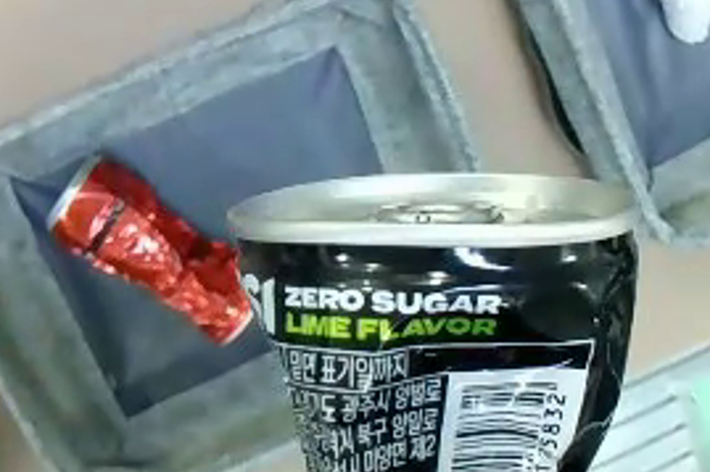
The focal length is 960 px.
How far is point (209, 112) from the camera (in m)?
0.543
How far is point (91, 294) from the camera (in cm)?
56.0
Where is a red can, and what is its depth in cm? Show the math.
Pixel: (109, 217)
Edges: (137, 285), (181, 219)
Size in pixels = sqrt((181 - 137)**2 + (285 - 219)**2) = 79 px
Actual size ~ 4.4 cm
Distance = focal length * actual size / size in pixels = 960 * 4.4 / 79 = 53.5 cm
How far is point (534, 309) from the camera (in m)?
0.109
